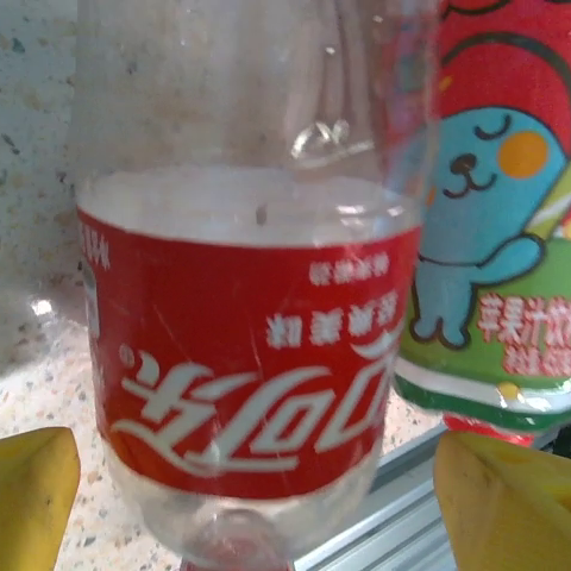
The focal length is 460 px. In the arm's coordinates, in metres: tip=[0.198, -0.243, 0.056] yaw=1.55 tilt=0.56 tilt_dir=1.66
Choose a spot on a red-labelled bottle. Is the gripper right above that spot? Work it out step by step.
Red-labelled bottle: at (249, 394)
Spot straight below the gripper: (254, 454)
Error right in the image ≈ -0.010 m
Error up in the image ≈ 0.028 m
Image right, in the arm's axes = (cos(yaw), sin(yaw)) = (cos(1.55), sin(1.55)) = (0.021, 1.000)
Image up, in the arm's axes = (-sin(yaw), cos(yaw)) = (-1.000, 0.021)
Move = error right × image right + error up × image up = -0.010 × (0.021, 1.000) + 0.028 × (-1.000, 0.021) = (-0.028, -0.009) m
Target = tip + move = (0.198, -0.243) + (-0.028, -0.009) = (0.170, -0.252) m
Length of the move = √((-0.028)² + (-0.009)²) = 0.029 m
Lined up (within 0.02 m)? 0.029 ≥ 0.02, so no
